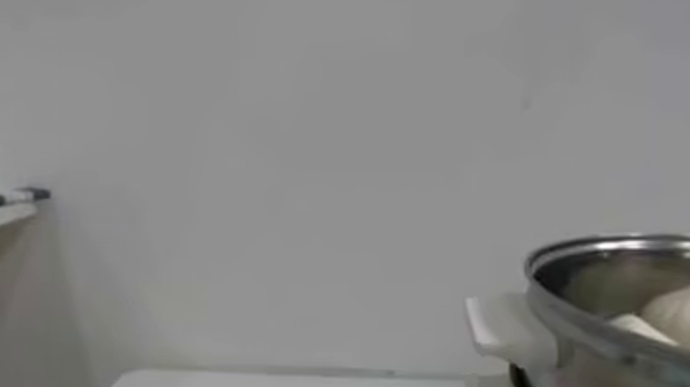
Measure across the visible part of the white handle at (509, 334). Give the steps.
Real span ≈ 4.1 cm
Endpoints: (474, 340), (547, 329)
Span in the image = √((547 − 474)² + (340 − 329)²) = 74 px
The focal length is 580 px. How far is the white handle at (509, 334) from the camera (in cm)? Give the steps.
Distance = focal length × real span / span in the image = 580 × 4.1 / 74 = 32.1 cm
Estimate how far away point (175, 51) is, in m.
0.629
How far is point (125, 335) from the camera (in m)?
0.735
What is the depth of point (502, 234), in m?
0.656
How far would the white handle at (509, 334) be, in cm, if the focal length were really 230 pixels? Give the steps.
Distance = focal length × real span / span in the image = 230 × 4.1 / 74 = 12.7 cm
